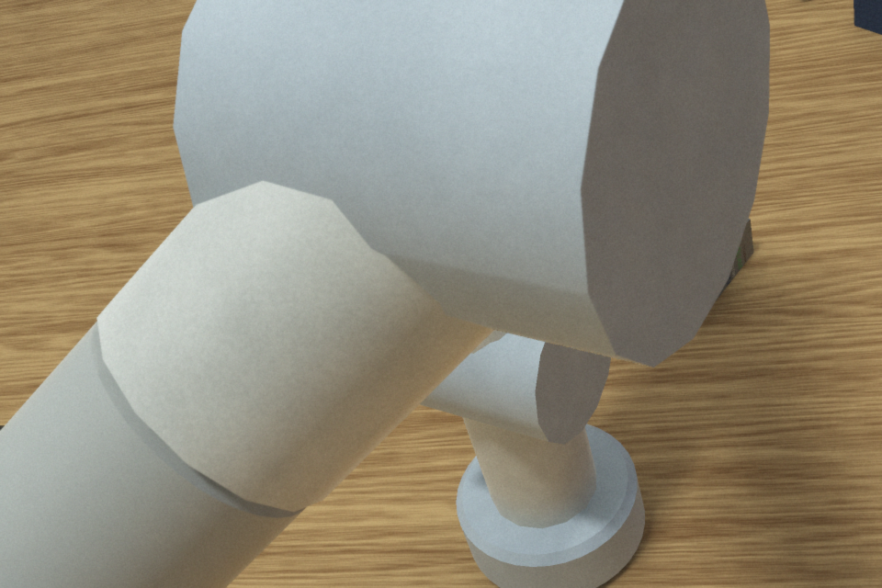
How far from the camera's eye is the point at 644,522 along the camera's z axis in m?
0.582

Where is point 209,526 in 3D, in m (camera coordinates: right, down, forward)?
(-0.039, 0.039, 0.197)

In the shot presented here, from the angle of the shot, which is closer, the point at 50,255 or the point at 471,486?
the point at 471,486

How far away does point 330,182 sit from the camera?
6.95 inches

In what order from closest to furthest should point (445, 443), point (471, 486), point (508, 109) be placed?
point (508, 109)
point (471, 486)
point (445, 443)

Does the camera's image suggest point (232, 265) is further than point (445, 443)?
No

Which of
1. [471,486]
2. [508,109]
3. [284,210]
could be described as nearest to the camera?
[508,109]

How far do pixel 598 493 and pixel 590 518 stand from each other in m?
0.015

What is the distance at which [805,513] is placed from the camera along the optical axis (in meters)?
0.569

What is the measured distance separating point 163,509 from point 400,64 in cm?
8.4

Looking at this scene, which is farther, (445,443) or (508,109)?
(445,443)

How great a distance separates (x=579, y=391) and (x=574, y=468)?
5.4cm

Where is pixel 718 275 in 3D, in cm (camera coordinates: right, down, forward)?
(4.7, -0.3, 19.9)

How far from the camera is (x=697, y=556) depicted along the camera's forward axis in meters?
0.566

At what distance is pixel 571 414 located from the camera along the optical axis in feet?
1.647

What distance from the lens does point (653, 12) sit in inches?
6.27

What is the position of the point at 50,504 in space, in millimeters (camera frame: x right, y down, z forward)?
(-66, 35, 197)

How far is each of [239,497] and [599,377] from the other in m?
0.337

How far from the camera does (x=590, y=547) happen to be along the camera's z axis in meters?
0.546

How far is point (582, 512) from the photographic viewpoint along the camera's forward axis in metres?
0.559

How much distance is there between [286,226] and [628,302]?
0.176 feet

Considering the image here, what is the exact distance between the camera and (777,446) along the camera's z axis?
0.603 metres

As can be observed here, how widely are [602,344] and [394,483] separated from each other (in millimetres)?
493
